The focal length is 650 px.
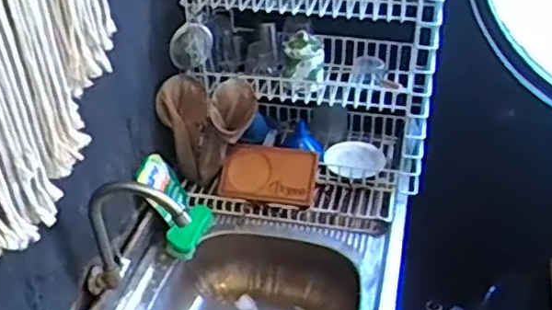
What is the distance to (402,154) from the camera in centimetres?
130.4

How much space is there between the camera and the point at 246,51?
1315 millimetres

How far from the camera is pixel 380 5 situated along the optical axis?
119.9 centimetres

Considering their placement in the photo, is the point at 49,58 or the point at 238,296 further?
the point at 238,296

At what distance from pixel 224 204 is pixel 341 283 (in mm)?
284

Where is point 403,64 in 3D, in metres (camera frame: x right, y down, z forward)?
(0.274, -0.193, 1.391)

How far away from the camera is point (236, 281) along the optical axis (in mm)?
1321

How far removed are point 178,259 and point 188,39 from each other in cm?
41.8

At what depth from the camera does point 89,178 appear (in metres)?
1.045

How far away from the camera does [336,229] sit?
1.298 metres

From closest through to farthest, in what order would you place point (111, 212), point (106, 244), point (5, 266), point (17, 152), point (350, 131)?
point (17, 152), point (5, 266), point (106, 244), point (111, 212), point (350, 131)

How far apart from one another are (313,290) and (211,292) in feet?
0.683

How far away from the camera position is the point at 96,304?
1087mm

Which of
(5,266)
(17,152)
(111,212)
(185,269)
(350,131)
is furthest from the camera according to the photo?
(350,131)

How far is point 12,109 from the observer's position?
2.415 ft

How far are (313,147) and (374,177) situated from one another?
0.151 meters

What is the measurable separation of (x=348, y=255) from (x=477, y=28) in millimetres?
570

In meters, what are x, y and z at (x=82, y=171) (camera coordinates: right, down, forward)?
(-0.304, 0.026, 1.039)

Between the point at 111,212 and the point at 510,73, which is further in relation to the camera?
the point at 510,73

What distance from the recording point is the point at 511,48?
55.83 inches

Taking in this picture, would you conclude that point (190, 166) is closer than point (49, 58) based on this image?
No

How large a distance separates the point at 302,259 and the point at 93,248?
41.4 cm

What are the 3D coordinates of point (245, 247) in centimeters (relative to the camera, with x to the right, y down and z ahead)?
(-6.1, 18.5, 131.2)
